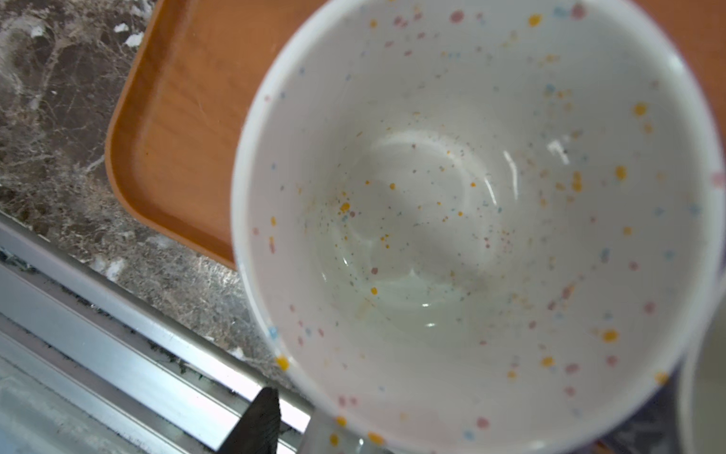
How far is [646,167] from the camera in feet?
0.214

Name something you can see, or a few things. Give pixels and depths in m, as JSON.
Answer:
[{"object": "metal rail", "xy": [97, 332], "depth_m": 0.166}, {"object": "speckled white cup", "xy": [466, 193], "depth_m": 0.126}]

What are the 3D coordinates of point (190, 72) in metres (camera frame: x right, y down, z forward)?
(-0.089, -0.074, 0.159)

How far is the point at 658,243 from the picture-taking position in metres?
0.064

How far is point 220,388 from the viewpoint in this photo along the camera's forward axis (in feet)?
0.535

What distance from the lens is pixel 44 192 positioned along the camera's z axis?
0.168 meters

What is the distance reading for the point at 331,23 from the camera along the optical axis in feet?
0.196

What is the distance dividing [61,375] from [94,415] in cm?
2.8

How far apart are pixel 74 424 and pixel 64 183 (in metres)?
0.119

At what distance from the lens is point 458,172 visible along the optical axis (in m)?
0.125

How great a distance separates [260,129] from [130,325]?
0.162 m

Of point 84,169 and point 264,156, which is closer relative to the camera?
point 264,156

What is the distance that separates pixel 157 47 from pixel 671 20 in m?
0.240

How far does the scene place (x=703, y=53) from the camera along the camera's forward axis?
5.78 inches

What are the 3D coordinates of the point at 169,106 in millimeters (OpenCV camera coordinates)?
(-99, -58, 160)

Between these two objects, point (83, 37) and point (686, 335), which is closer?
point (686, 335)

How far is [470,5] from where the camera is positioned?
0.064 metres
